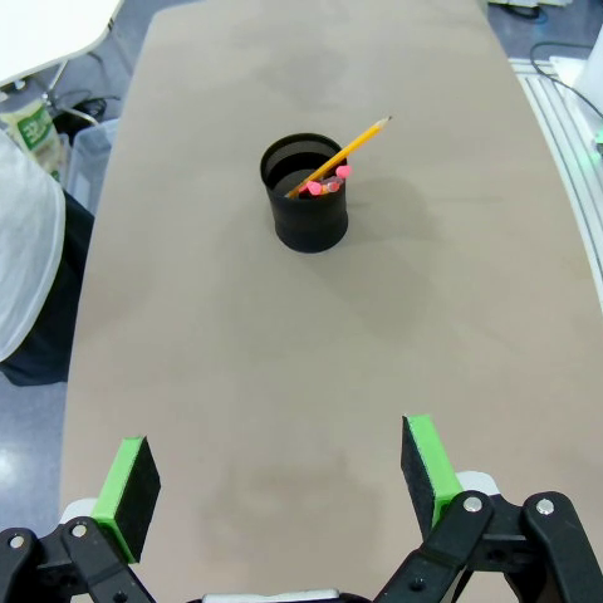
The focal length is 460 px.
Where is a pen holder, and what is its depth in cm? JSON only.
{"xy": [309, 222], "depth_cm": 43.7}
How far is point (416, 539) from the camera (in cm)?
37.2
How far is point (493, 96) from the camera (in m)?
0.537
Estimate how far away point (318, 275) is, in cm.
48.2
